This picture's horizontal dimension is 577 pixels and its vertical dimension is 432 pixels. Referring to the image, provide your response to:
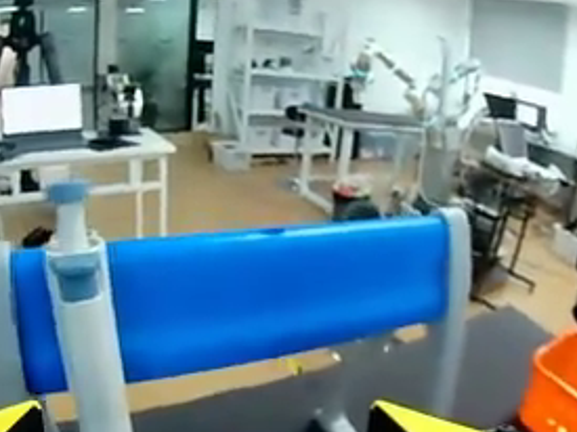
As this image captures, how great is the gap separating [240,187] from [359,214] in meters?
2.132

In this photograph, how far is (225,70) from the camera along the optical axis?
184.42 inches

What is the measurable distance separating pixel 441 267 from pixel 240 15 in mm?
4639

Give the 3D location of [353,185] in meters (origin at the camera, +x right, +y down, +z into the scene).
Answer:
(0.463, -0.215, 3.135)

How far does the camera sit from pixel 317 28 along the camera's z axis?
15.566ft

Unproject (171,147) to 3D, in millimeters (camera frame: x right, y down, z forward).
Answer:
(-460, -275, 1717)

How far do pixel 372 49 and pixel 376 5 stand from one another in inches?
113.80

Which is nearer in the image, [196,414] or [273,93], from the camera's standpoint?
[196,414]

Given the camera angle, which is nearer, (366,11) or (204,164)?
(204,164)

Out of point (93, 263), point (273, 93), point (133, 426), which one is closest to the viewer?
point (93, 263)

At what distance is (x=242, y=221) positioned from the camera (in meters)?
3.092

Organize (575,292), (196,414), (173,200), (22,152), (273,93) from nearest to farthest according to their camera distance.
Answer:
(196,414) < (22,152) < (575,292) < (173,200) < (273,93)

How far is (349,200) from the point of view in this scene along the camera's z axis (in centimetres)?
304.1

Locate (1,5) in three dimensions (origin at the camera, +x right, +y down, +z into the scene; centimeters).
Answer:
(-334.7, -270.6, 418.3)

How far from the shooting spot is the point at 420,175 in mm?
2906

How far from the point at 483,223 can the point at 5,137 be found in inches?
105.69

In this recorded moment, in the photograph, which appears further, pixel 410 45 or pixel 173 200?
pixel 410 45

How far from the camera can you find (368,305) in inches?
10.15

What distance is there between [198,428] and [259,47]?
15.041 feet

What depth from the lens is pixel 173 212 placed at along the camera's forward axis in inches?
120.82

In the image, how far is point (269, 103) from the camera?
4.748 meters

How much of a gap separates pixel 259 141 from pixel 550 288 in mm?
3167

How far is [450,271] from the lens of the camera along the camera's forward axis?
287mm
